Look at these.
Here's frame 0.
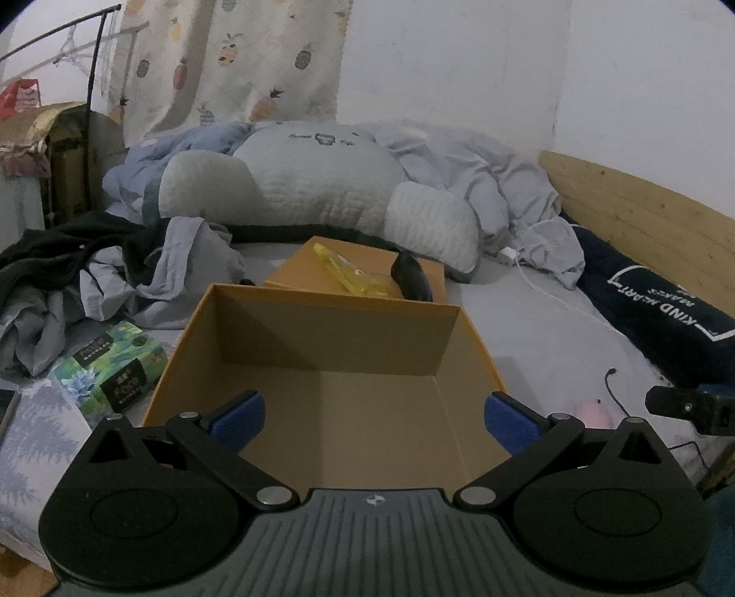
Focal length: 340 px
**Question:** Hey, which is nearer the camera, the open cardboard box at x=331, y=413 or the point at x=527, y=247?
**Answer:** open cardboard box at x=331, y=413

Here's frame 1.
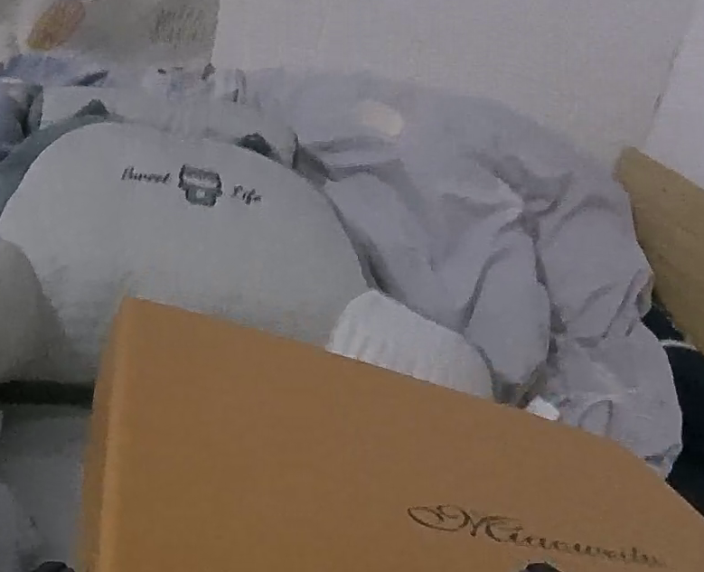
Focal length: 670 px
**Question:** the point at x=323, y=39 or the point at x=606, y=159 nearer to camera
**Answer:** point at x=323, y=39

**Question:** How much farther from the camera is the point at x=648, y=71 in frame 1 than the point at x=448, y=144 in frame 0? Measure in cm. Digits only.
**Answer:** 40.3

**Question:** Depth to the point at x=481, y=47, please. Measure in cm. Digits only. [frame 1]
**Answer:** 133.9

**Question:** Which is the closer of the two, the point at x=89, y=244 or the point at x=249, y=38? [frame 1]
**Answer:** point at x=89, y=244

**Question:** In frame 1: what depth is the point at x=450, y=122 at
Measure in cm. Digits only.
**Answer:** 115.7

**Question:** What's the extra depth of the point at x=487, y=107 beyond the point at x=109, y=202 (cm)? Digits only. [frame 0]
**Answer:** 27.1

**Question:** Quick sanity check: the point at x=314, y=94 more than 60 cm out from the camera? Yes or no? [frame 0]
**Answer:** yes

